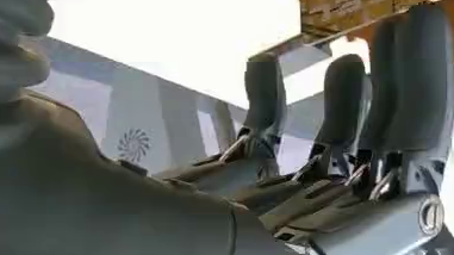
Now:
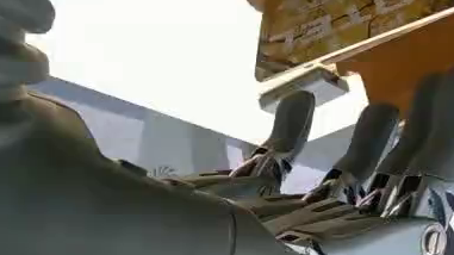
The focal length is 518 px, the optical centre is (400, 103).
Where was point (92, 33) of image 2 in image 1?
out of view
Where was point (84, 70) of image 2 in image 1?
[84, 34]
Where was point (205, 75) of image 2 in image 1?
[197, 40]
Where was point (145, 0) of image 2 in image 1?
out of view
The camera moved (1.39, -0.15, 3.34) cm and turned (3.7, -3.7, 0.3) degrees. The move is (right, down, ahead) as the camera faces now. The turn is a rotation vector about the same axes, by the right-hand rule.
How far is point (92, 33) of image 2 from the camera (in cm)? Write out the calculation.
In image 1: out of view, so can't triangulate
Depth ≈ 31.6 cm
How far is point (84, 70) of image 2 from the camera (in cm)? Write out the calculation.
In image 1: (84, 34)
Lens distortion: small
Without the rotation = (84, 34) rotated by (-3.7, 3.7, -0.3) degrees = (130, 71)
Shift in x = 130 - 84 = 46 px
Pixels from centre = 130 - 400 = -270 px
Depth = (focal length * move right - pixels from centre * move ahead) / shift = (518 * 1.39 - (-270) * 3.34) / 46 = (720.02 - (-901.8)) / 46 = 1621.82 / 46 = 35.3 cm
